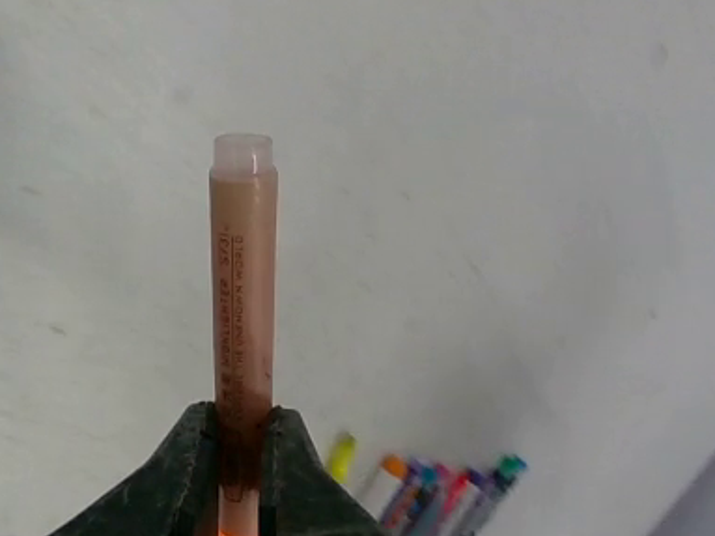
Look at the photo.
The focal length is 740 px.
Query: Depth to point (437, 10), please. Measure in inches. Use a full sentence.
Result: From the lens, point (437, 10) is about 11in away.
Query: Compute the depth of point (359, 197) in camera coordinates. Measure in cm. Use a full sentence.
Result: Point (359, 197) lies at roughly 29cm from the camera.
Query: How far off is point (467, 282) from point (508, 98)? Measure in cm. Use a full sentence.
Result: From point (508, 98) to point (467, 282) it is 9cm.
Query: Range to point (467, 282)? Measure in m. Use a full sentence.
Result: The depth of point (467, 282) is 0.36m.
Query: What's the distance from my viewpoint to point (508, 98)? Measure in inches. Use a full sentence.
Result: Seen from the camera, point (508, 98) lies at a depth of 13in.
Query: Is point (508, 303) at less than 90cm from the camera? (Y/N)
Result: Y.
